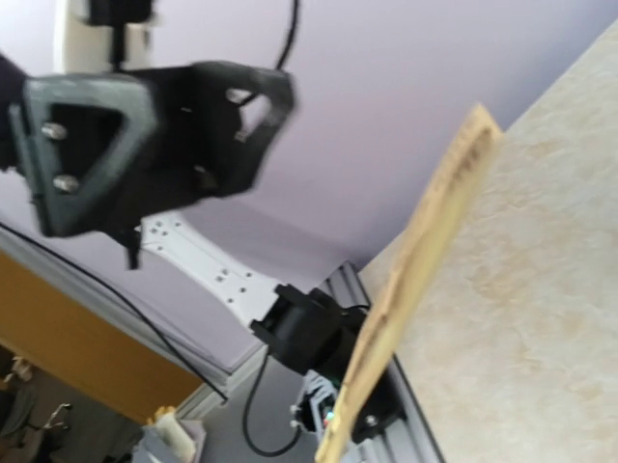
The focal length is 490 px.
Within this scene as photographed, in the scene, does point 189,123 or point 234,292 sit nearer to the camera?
point 189,123

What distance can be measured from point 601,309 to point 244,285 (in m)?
0.35

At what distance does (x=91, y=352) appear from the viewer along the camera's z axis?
148.1 centimetres

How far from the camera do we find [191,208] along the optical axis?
706 millimetres

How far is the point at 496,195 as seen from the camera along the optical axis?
601 mm

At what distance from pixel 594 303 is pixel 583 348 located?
0.148 feet

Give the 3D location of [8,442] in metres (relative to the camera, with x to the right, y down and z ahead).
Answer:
(-2.635, 1.875, 3.791)

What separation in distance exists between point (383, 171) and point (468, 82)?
17.9 centimetres

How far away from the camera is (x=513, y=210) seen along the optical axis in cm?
56.1

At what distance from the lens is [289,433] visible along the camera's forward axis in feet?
2.02

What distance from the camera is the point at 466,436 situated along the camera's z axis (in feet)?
1.39

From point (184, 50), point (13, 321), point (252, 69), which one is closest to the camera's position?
point (252, 69)

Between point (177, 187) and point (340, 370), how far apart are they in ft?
1.26

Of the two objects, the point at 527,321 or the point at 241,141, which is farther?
the point at 527,321

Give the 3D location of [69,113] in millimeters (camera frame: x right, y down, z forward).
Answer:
(-89, -45, 173)

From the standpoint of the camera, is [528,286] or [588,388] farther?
[528,286]

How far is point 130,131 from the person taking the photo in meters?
0.15

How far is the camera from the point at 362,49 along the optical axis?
2.084 ft

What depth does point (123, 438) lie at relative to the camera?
2.97 metres

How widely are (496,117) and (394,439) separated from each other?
1.591 ft

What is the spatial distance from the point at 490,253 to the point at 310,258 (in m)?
0.30

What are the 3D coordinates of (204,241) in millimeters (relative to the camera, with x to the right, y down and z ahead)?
(-113, 11, 551)

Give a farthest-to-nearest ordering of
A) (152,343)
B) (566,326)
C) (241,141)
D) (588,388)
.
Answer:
(152,343), (566,326), (588,388), (241,141)
